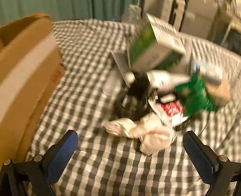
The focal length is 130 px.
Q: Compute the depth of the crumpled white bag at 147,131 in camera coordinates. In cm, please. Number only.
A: 16.6
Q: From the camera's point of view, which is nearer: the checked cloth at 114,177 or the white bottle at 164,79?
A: checked cloth
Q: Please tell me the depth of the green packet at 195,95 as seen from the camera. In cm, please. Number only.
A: 19.6
